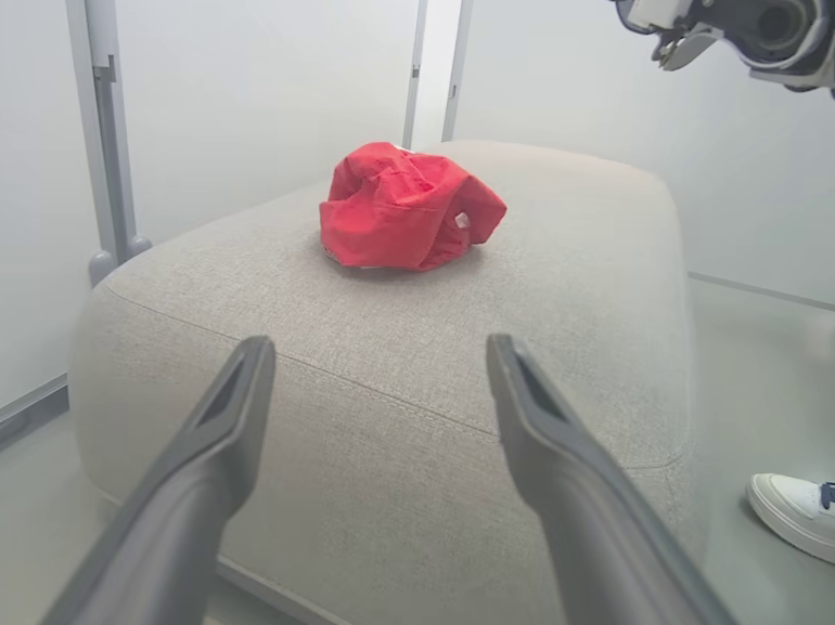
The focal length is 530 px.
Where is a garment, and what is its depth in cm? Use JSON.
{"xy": [410, 209], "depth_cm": 42.0}
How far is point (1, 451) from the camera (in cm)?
69.6
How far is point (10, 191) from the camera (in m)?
0.619
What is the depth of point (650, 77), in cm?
112.5
